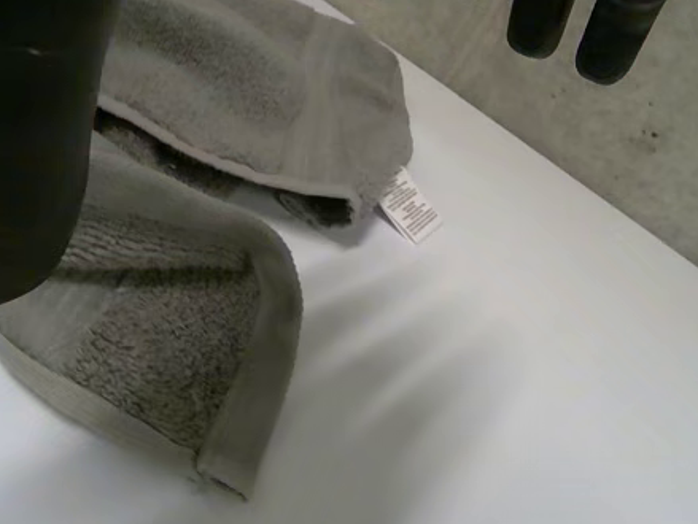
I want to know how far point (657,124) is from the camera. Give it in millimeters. 578mm.
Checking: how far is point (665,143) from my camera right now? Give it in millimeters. 579mm.
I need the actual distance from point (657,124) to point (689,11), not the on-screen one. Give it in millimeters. 103mm.
